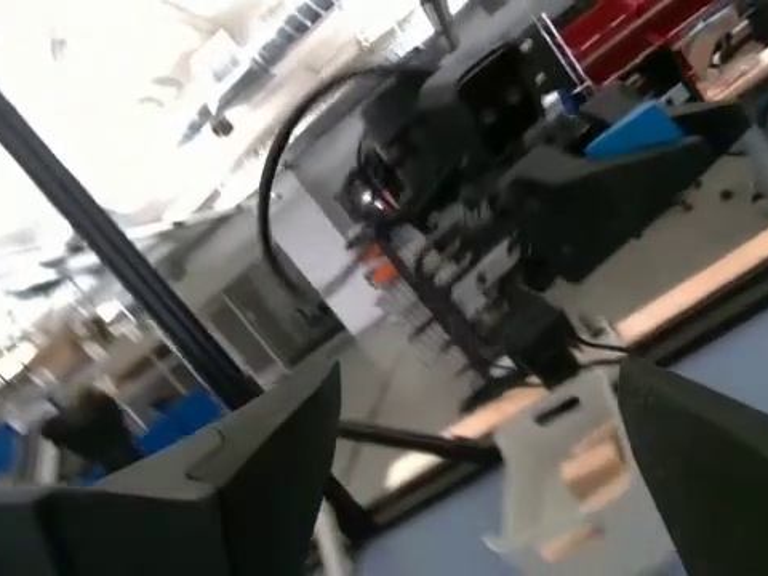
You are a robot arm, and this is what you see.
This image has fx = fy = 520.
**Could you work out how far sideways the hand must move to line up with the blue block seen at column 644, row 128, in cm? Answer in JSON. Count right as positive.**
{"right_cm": 7.4}

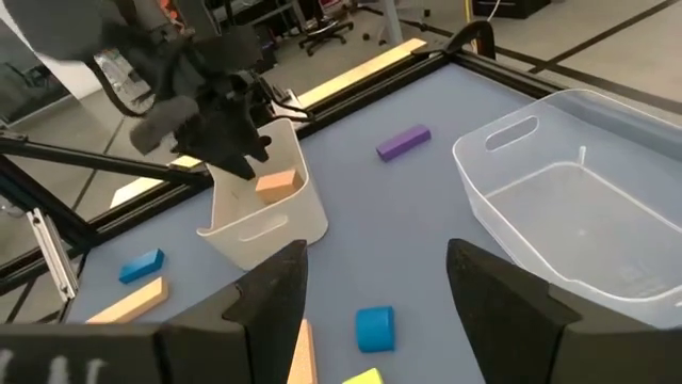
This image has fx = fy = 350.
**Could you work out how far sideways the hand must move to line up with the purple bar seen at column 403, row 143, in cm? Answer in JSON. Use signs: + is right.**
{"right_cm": 7.1}

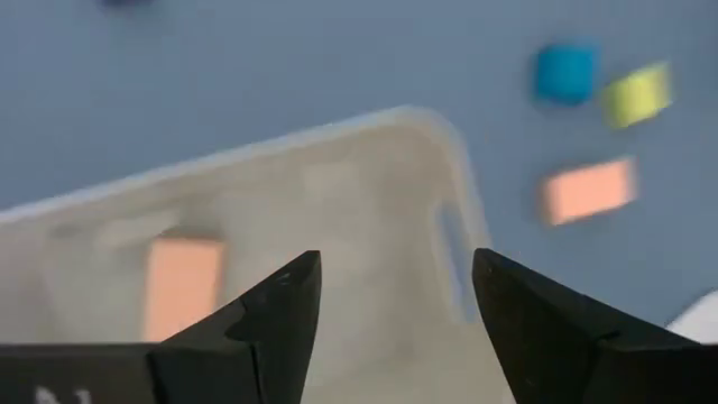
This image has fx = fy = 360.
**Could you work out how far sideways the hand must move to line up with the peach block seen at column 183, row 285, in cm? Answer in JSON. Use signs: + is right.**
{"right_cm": -8.7}

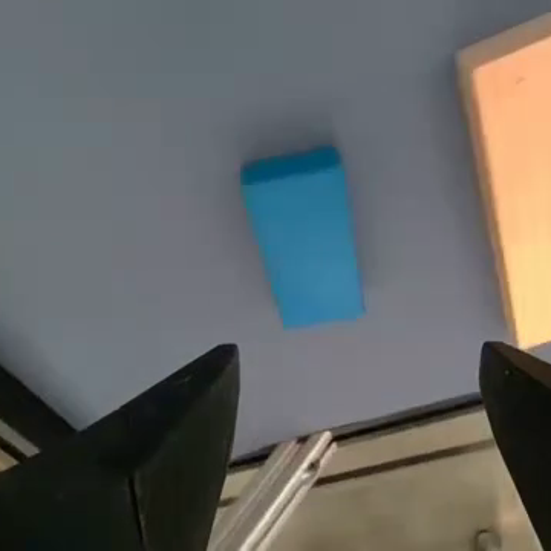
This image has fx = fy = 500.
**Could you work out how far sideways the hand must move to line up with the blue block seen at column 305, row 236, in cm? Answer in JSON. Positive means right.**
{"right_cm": -1.2}

